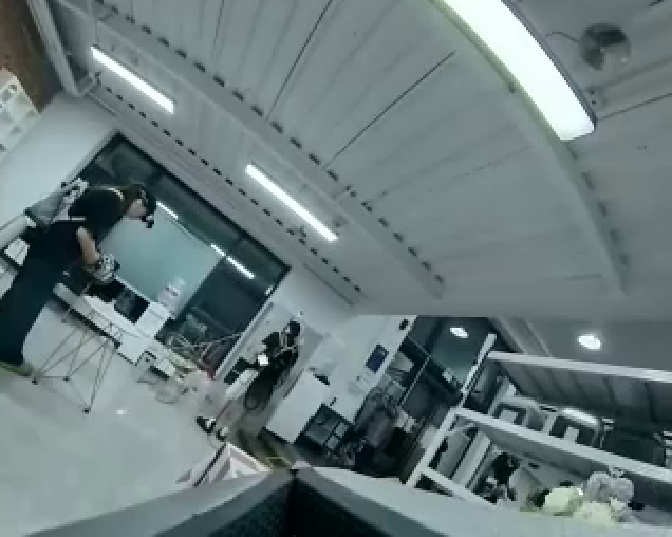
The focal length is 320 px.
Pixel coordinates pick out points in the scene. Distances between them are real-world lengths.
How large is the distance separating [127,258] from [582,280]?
5346 millimetres

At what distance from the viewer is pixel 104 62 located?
274.4cm

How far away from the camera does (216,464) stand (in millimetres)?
691

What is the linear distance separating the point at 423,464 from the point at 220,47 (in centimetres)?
368.1

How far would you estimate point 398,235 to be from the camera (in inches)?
143.17

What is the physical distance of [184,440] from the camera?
2597 mm

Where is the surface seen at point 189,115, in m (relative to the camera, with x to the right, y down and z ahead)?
(-1.804, -2.019, 3.687)

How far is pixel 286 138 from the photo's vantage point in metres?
3.205

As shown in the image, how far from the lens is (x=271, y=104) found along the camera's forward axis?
2913 mm

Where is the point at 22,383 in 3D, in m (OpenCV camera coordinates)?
(-1.992, 0.683, 1.368)

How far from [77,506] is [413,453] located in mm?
5278

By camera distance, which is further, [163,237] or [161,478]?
[163,237]

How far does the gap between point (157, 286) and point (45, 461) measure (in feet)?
11.345

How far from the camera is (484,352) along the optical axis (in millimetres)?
2099

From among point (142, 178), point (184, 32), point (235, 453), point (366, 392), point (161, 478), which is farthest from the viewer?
point (366, 392)

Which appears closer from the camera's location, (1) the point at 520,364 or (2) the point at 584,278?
(1) the point at 520,364

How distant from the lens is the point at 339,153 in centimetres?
305.3

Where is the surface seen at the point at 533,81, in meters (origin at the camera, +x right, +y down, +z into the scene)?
(0.901, -0.855, 1.283)

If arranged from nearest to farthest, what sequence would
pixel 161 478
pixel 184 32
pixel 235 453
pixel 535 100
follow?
pixel 235 453, pixel 535 100, pixel 161 478, pixel 184 32

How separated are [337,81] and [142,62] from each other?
2.603m

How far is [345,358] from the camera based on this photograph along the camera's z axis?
4.883 m

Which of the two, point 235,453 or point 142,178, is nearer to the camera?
point 235,453

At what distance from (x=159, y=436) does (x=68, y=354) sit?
119.4 cm
